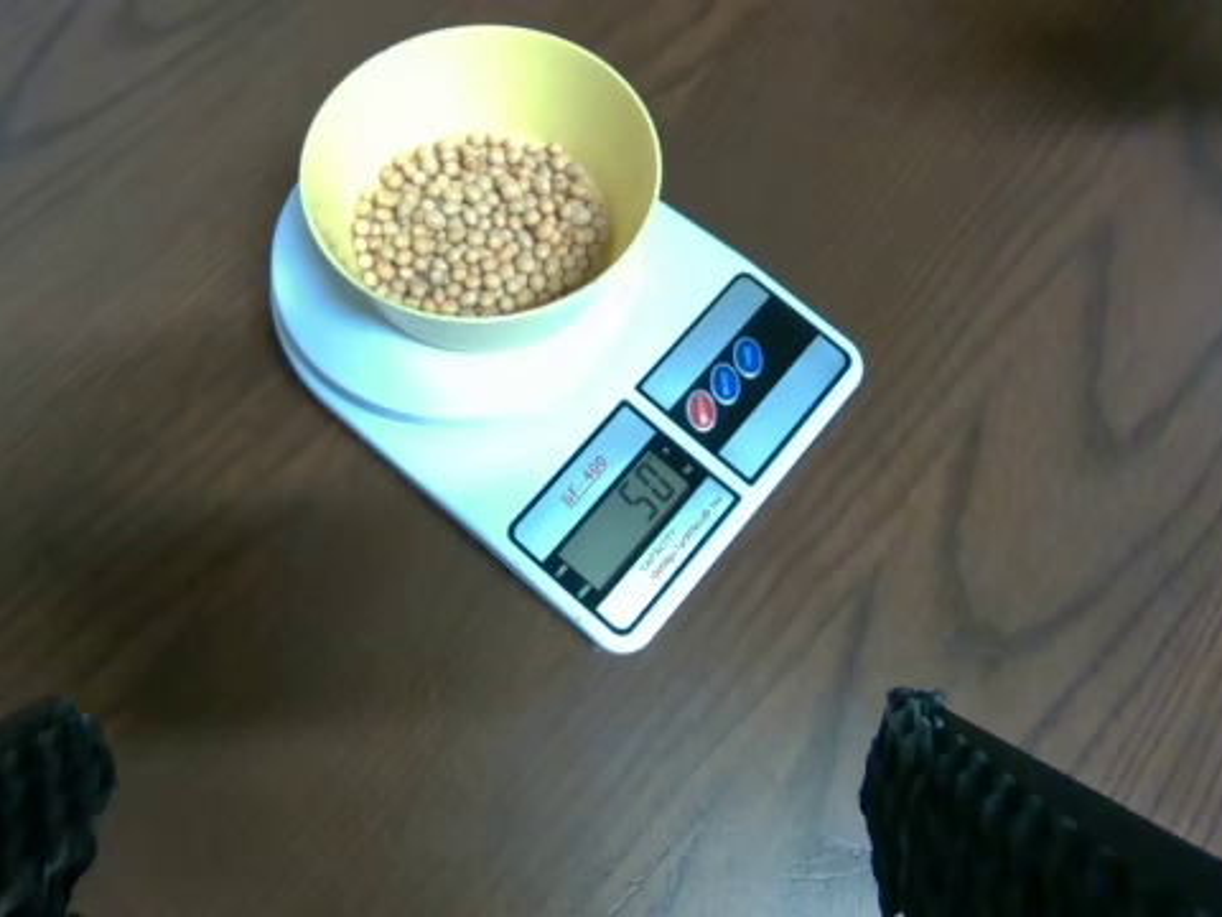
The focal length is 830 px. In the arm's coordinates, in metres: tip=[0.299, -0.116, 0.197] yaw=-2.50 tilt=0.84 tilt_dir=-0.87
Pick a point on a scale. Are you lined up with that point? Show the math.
Scale: at (602, 444)
Spot straight below the gripper: (526, 780)
Offset right in the image ≈ 0.029 m
Offset up in the image ≈ 0.113 m
Image right, in the arm's axes = (cos(yaw), sin(yaw)) = (cos(-2.50), sin(-2.50)) = (-0.801, -0.598)
Image up, in the arm's axes = (-sin(yaw), cos(yaw)) = (0.598, -0.801)
Move = offset right × image right + offset up × image up = 0.029 × (-0.801, -0.598) + 0.113 × (0.598, -0.801) = (0.044, -0.108) m
Goal = tip + move = (0.299, -0.116) + (0.044, -0.108) = (0.343, -0.224) m
Distance to move = √(0.044² + (-0.108)²) = 0.117 m
Lined up (within 0.02 m)? 0.117 ≥ 0.02, so no
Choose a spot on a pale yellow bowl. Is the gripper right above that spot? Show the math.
Pale yellow bowl: at (477, 77)
Spot straight below the gripper: (526, 780)
Offset right in the image ≈ -0.015 m
Offset up in the image ≈ 0.240 m
Image right, in the arm's axes = (cos(yaw), sin(yaw)) = (cos(-2.50), sin(-2.50)) = (-0.801, -0.598)
Image up, in the arm's axes = (-sin(yaw), cos(yaw)) = (0.598, -0.801)
Move = offset right × image right + offset up × image up = -0.015 × (-0.801, -0.598) + 0.240 × (0.598, -0.801) = (0.156, -0.183) m
Goal = tip + move = (0.299, -0.116) + (0.156, -0.183) = (0.455, -0.299) m
Distance to move = √(0.156² + (-0.183)²) = 0.240 m
Lined up (within 0.02 m)? 0.240 ≥ 0.02, so no
